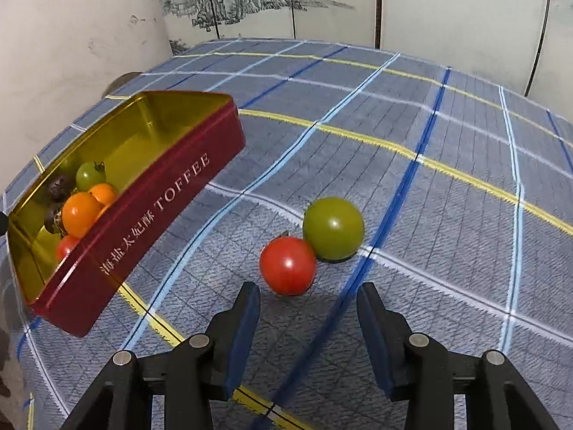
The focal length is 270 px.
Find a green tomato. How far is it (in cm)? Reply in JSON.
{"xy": [91, 173], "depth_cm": 20.0}
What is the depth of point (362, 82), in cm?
32.9
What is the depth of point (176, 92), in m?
0.243
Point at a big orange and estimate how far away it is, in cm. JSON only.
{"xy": [82, 208], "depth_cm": 14.5}
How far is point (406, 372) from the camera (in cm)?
6.5
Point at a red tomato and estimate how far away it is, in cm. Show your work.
Pixel: (288, 261)
Opposite edges: (287, 236), (287, 295)
Span in pixels = 295 - 236 = 59 px
Actual span: about 3.1 cm
Distance = focal length * actual span / span in pixels = 270 * 3.1 / 59 = 14.2 cm
